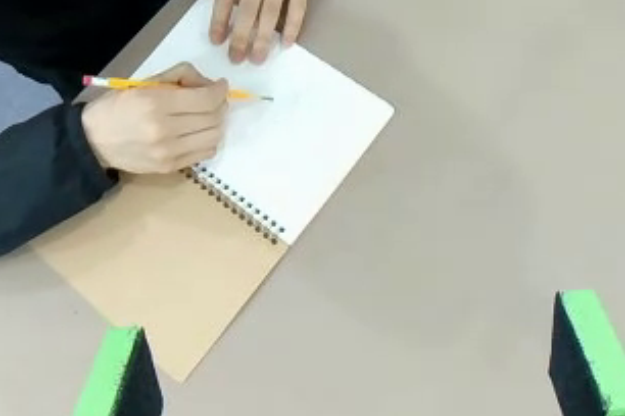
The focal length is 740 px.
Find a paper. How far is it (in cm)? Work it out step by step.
Pixel: (293, 145)
Edges: (202, 174), (302, 47)
Span in the image = √((302 - 202)² + (174 - 47)²) = 162 px
True span ≈ 13.6 cm
Distance from the camera = focal length × true span / span in the image = 740 × 13.6 / 162 = 62.1 cm
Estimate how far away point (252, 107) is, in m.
0.618
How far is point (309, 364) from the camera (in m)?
0.535
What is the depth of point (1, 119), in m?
1.687
